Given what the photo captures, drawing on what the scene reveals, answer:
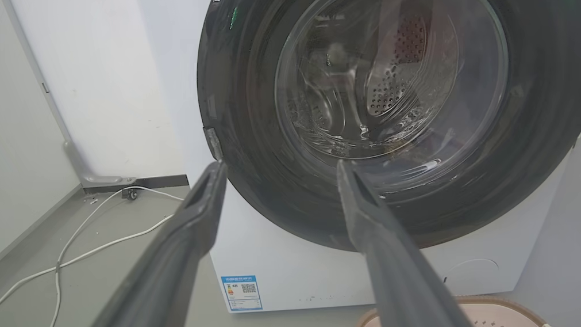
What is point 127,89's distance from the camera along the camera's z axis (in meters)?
1.00

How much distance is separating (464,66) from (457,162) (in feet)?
0.46

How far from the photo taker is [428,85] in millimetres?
431

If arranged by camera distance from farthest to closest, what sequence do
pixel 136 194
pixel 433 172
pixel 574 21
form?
pixel 136 194, pixel 433 172, pixel 574 21

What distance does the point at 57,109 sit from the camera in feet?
3.40

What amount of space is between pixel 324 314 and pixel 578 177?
1007 millimetres

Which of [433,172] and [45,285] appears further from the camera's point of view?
[45,285]

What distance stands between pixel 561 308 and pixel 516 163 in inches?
17.23

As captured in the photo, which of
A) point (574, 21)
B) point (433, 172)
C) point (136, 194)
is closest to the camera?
point (574, 21)

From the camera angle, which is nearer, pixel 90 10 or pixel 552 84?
pixel 552 84

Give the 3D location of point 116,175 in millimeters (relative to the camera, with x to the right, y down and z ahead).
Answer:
(-755, 51, 1208)

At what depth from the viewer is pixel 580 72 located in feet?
1.04

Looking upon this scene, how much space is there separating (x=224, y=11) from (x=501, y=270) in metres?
0.70

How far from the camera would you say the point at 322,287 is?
1.952 ft

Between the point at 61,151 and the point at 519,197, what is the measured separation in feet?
4.63

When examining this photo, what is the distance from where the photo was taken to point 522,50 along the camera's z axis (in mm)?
329

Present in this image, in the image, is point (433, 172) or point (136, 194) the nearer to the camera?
point (433, 172)

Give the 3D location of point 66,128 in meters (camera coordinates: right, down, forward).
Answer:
(-0.889, -0.140, 1.079)

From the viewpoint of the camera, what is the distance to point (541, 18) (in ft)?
0.99

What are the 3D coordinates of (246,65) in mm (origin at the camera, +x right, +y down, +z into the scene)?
(-56, -124, 352)

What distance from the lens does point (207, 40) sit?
332 mm

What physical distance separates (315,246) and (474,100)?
0.35 metres

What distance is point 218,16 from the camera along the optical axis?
0.32m
